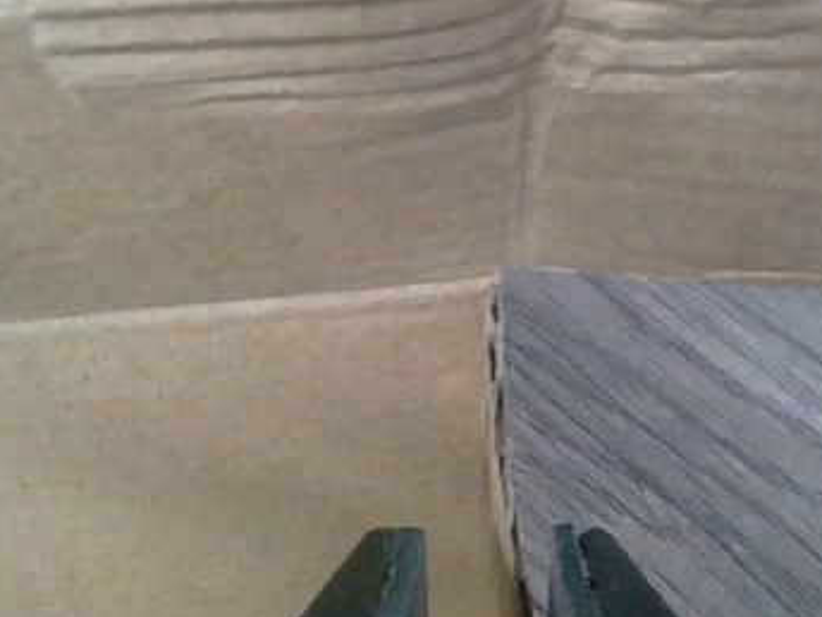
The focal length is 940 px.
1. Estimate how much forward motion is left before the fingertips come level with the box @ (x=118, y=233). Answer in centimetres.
0.6
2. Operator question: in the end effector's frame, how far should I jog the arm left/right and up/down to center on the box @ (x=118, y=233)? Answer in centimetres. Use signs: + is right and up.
[-3.4, 3.6]
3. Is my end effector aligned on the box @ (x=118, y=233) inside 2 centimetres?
no
